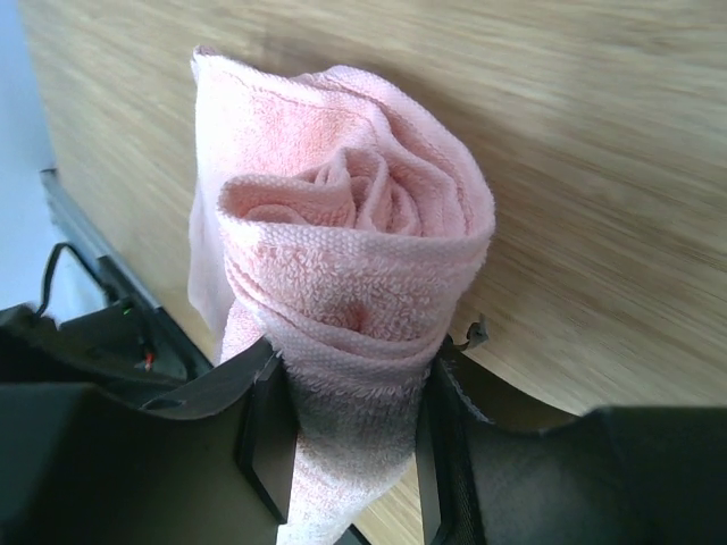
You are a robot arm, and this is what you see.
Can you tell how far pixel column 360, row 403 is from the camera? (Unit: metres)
The distance from the camera to pixel column 360, row 403 is 0.107 m.
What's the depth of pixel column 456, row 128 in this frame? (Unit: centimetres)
The distance from the camera to pixel column 456, row 128 is 13.7 cm.
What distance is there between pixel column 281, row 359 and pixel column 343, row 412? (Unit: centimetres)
In the real scene, pixel column 281, row 359 and pixel column 343, row 412 are separated by 2.0 cm, point to point.
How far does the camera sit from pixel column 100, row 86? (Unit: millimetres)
Relative to the camera, pixel column 100, row 86 sits at a depth of 346 mm.
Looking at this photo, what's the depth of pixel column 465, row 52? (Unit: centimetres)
From the lens, pixel column 465, row 52 is about 12.7 cm away.
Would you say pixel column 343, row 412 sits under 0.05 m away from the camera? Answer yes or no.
No.
